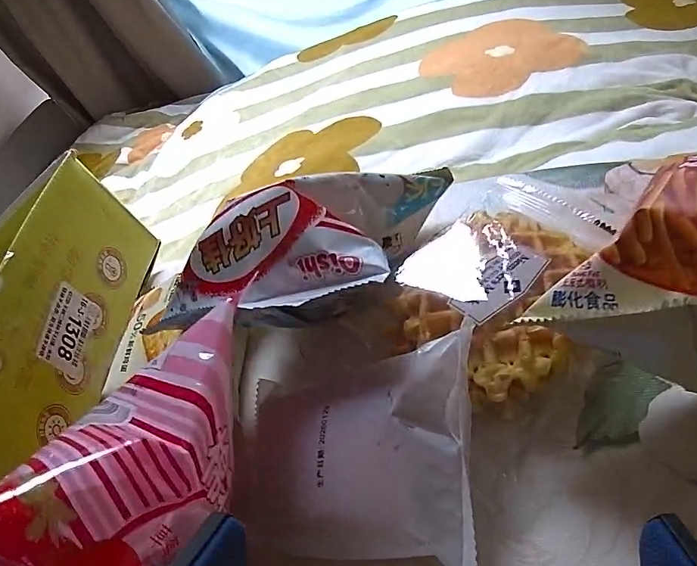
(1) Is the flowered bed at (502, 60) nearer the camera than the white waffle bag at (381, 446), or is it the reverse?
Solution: The white waffle bag
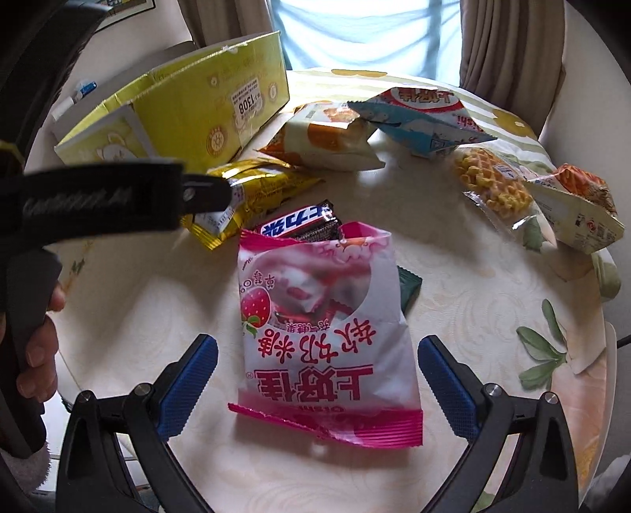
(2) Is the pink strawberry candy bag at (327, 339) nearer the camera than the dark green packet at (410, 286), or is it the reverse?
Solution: The pink strawberry candy bag
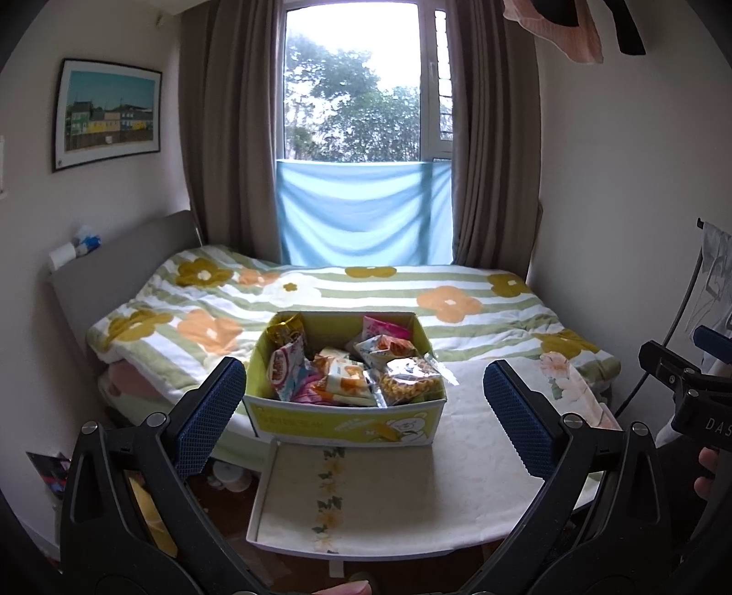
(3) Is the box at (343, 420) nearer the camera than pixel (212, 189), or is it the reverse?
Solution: The box at (343, 420)
